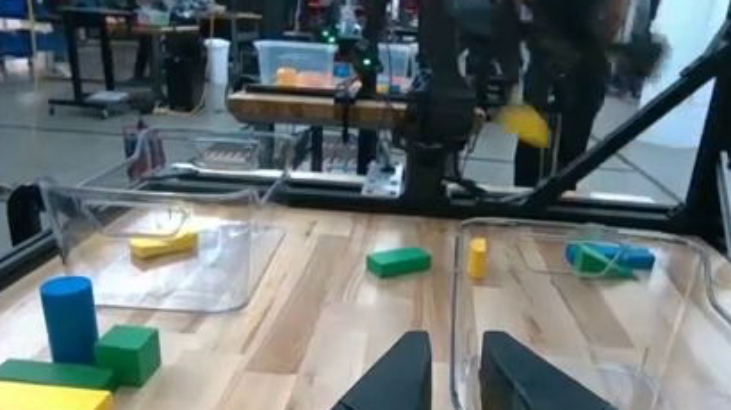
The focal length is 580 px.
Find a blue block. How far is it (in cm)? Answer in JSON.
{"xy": [66, 291], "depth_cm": 36.7}
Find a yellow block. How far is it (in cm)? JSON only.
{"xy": [15, 407], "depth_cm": 32.9}
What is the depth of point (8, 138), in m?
4.062
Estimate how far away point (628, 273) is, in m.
0.612
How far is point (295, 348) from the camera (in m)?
0.435
